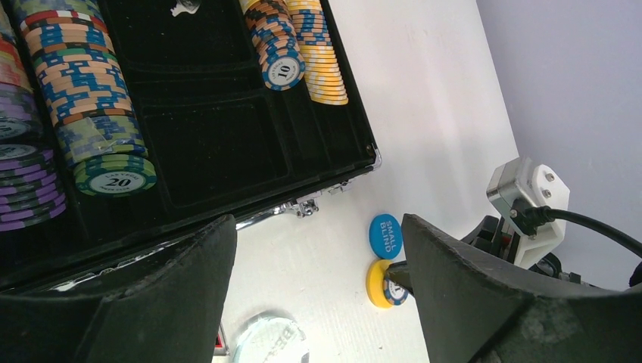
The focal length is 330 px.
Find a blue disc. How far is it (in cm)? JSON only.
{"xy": [386, 238], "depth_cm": 35.5}
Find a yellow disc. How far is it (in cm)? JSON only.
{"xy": [378, 268], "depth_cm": 34.0}
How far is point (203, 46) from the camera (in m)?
0.257
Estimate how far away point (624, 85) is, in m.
0.566
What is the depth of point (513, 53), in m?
0.679
